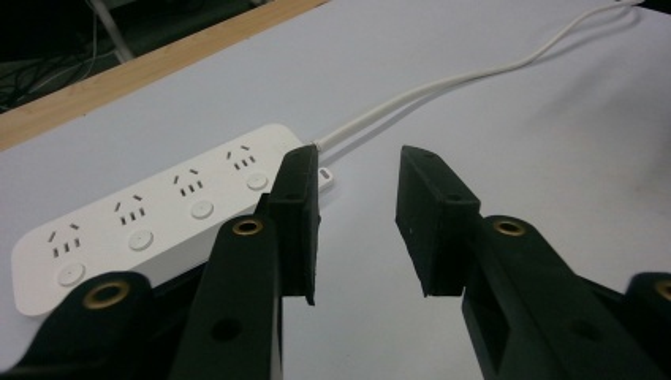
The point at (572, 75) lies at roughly 36.0 cm from the camera.
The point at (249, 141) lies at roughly 27.2 cm from the camera.
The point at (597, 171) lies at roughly 28.0 cm from the camera.
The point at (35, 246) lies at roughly 21.9 cm from the camera.
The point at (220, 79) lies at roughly 37.8 cm from the camera.
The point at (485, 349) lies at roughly 7.2 cm from the camera.
